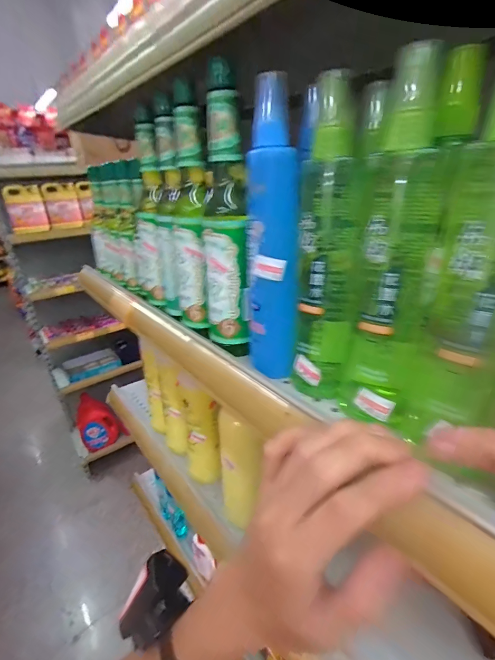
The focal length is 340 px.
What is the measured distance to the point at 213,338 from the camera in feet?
1.132

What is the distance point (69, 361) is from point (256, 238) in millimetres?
2080

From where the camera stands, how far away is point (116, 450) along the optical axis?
6.609 feet

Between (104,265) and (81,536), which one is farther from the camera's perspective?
(81,536)

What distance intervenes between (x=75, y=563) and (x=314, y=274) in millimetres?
2150

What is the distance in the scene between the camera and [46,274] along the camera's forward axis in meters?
1.773

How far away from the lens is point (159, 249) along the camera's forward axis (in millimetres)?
398

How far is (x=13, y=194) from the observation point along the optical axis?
145.1 cm

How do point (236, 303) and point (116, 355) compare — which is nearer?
point (236, 303)

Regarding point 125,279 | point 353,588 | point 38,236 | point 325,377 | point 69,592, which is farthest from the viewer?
point 69,592

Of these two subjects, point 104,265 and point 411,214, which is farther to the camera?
point 104,265

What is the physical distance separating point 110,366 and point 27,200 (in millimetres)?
940

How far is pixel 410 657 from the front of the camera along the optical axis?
32.0 centimetres

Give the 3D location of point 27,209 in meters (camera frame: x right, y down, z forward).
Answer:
(-1.063, -0.579, 1.646)

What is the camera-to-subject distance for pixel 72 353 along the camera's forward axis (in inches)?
77.55

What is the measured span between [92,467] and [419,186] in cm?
221.5

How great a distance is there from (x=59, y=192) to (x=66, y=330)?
2.370ft

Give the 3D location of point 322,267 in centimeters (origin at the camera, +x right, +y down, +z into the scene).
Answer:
(5.1, -4.2, 23.1)

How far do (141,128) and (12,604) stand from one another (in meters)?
2.202

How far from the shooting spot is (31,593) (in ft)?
5.469

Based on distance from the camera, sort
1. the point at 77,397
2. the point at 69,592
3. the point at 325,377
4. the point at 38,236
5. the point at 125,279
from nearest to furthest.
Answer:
the point at 325,377, the point at 125,279, the point at 38,236, the point at 69,592, the point at 77,397

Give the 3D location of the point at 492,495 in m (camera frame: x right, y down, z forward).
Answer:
(0.129, 0.087, 0.180)

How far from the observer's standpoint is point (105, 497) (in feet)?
6.113
